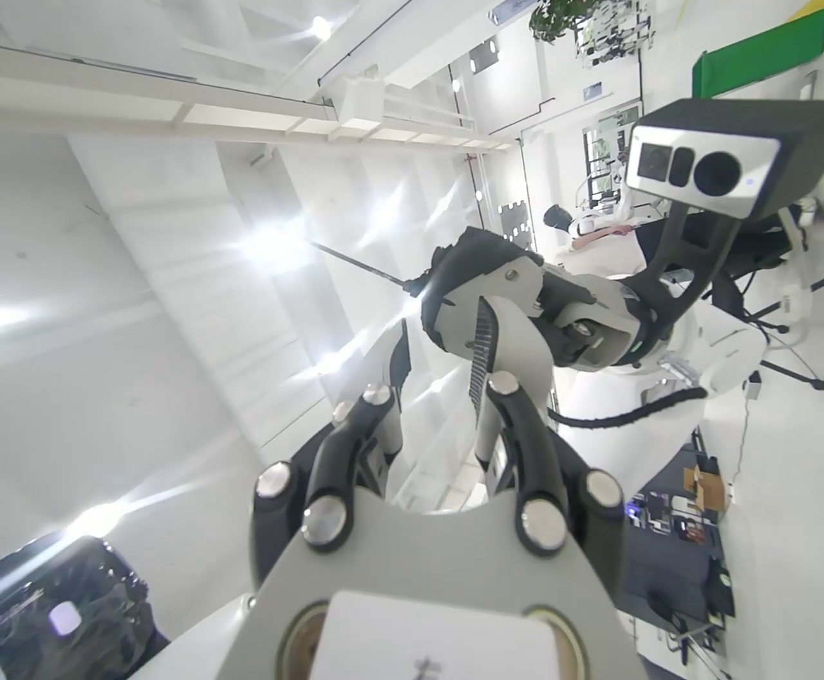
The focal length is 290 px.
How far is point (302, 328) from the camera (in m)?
4.489
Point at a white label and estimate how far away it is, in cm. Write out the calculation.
Location: (373, 638)
Edge pixels: (322, 635), (553, 635)
Apparent size = 553 - 322 = 231 px
Real size: about 3.7 cm
Distance from the camera = focal length * real size / apparent size = 290 * 3.7 / 231 = 4.6 cm
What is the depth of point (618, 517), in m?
0.062
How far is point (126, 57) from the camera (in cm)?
277.1
